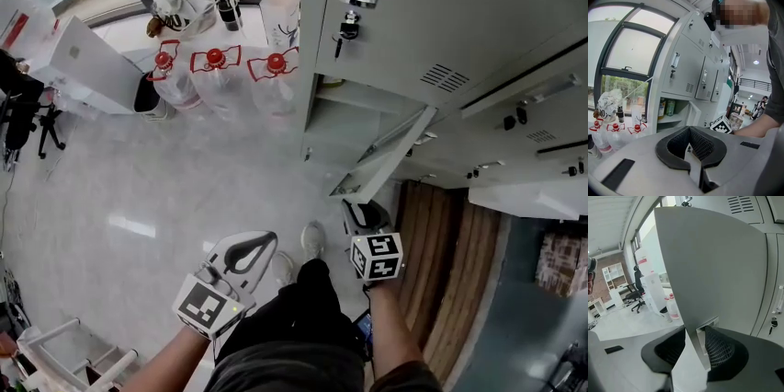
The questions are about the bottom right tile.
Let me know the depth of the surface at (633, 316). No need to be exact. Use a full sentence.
The distance from the camera to the surface at (633, 316) is 1.8 metres.
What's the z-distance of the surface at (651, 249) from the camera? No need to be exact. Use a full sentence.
From where the picture was taken, the surface at (651, 249) is about 1.8 metres away.
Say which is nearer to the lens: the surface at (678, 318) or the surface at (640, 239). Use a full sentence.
Between the surface at (678, 318) and the surface at (640, 239), the one closer to the camera is the surface at (678, 318).
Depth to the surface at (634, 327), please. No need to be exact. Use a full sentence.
Measured from the camera, the surface at (634, 327) is 1.4 metres away.
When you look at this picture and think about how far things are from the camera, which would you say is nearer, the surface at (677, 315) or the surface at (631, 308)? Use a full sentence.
Of the surface at (631, 308) and the surface at (677, 315), the one nearer the lens is the surface at (677, 315).
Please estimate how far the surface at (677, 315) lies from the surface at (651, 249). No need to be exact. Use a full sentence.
The real-world distance between the surface at (677, 315) and the surface at (651, 249) is approximately 1.9 metres.
